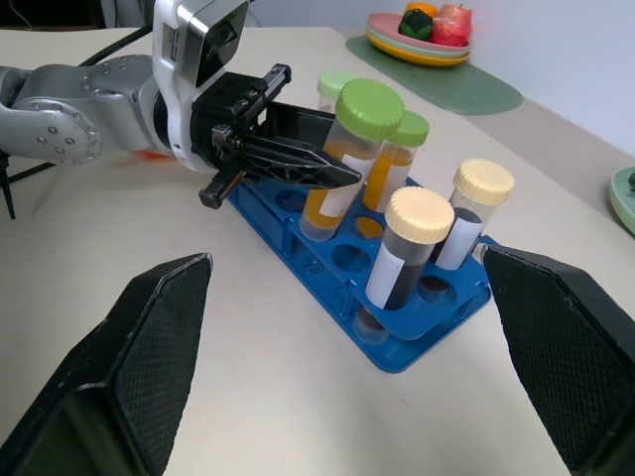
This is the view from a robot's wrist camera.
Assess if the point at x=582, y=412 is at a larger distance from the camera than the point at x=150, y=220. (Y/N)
N
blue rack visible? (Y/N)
Y
